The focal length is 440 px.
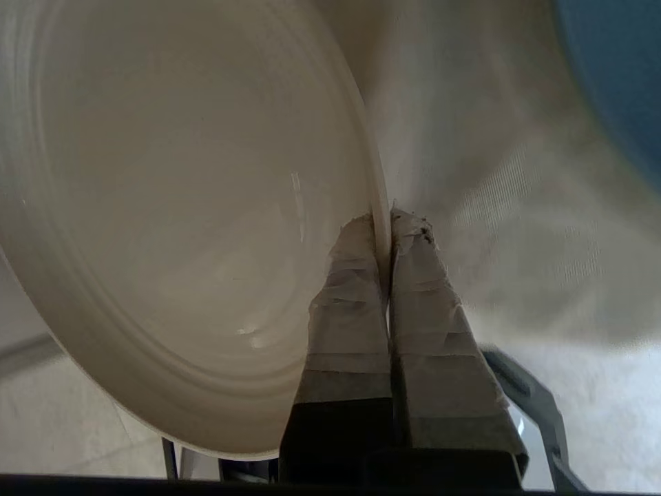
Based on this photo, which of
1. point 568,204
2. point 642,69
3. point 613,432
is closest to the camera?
point 642,69

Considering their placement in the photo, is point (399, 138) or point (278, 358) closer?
point (399, 138)

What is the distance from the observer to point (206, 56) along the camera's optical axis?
164 mm

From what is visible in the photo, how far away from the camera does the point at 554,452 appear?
0.424 meters

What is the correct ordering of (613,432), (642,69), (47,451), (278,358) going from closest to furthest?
(642,69) < (278,358) < (613,432) < (47,451)

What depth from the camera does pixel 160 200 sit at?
0.662 feet

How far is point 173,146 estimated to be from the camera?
0.621ft

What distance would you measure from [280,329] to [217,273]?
0.127 feet

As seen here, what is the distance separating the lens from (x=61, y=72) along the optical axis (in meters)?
0.185

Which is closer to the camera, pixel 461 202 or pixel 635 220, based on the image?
pixel 635 220

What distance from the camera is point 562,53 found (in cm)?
12.4

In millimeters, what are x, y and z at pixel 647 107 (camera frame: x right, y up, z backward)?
(81, 36, -111)

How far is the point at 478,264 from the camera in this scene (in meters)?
0.159

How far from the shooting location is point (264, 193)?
0.177 metres

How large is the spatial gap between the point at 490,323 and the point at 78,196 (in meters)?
0.188

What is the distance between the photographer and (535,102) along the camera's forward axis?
131 millimetres

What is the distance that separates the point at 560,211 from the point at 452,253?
40mm

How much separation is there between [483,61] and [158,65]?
0.121 m

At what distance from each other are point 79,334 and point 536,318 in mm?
198

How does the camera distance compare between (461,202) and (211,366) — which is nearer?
(461,202)

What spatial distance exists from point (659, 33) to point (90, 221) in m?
0.224

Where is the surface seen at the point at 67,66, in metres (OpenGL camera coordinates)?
(-0.106, 0.073, -0.183)

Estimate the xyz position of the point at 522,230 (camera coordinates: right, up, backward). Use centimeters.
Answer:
(6.4, 0.6, -14.6)
